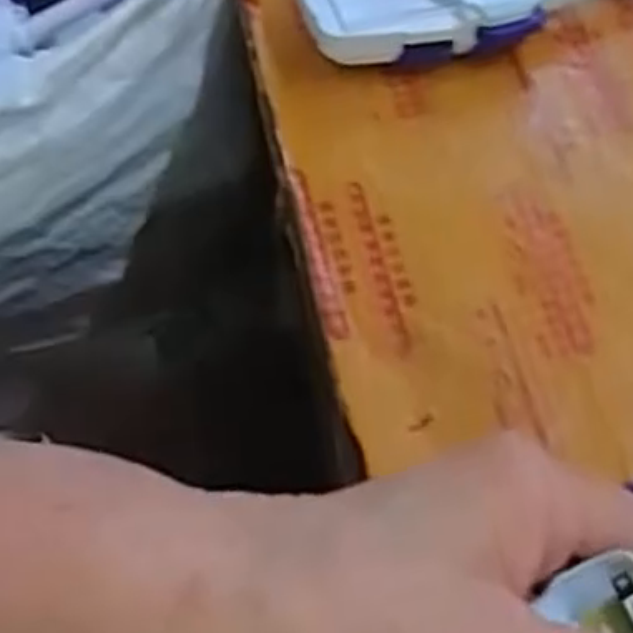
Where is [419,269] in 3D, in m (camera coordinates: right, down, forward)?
(0.038, -0.017, 0.387)

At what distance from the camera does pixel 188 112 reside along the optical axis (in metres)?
0.480

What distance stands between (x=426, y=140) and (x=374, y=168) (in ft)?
0.085

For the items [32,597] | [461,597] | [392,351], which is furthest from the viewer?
[392,351]

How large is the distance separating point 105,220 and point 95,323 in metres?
0.084

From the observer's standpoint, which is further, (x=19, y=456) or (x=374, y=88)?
(x=374, y=88)

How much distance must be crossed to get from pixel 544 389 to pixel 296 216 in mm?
116

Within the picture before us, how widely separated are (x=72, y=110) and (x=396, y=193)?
0.134m

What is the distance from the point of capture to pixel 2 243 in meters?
0.455

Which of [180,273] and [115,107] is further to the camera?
[180,273]

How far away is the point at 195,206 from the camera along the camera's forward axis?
22.13 inches

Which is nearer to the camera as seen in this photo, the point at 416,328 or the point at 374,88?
the point at 416,328

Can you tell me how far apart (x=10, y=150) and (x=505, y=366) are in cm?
20.4

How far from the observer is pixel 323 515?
24.9 cm

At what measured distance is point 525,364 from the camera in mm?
360

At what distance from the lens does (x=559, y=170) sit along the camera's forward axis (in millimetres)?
407

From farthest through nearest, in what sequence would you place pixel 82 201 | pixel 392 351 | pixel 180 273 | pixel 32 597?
pixel 180 273 > pixel 82 201 > pixel 392 351 > pixel 32 597

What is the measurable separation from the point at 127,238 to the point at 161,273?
4.8 cm

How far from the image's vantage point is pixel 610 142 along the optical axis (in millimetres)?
418

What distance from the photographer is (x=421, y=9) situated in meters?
0.432

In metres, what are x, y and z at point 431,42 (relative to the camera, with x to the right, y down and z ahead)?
(0.048, -0.114, 0.427)

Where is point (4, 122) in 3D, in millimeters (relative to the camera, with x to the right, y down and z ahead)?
(-115, -72, 394)

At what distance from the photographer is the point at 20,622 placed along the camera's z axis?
0.270 m
